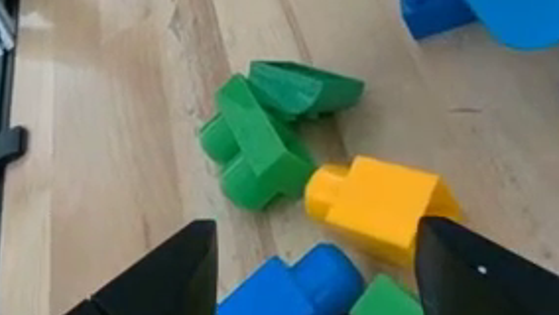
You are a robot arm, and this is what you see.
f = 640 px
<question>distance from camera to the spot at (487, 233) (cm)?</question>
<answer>About 24.9 cm from the camera.</answer>
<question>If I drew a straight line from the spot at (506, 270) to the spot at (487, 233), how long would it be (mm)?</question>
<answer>approx 174 mm</answer>
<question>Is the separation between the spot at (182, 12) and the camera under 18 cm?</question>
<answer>Nope.</answer>
